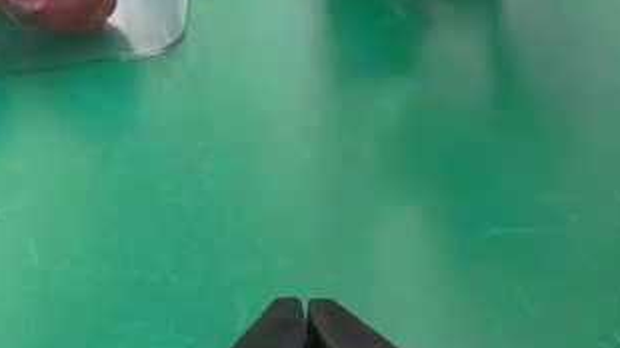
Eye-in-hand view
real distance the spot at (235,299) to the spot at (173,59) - 22 cm
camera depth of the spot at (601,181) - 32 cm
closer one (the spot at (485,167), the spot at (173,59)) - The spot at (485,167)
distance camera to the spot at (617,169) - 32 cm
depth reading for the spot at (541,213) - 30 cm
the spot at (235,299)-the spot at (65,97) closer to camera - The spot at (235,299)
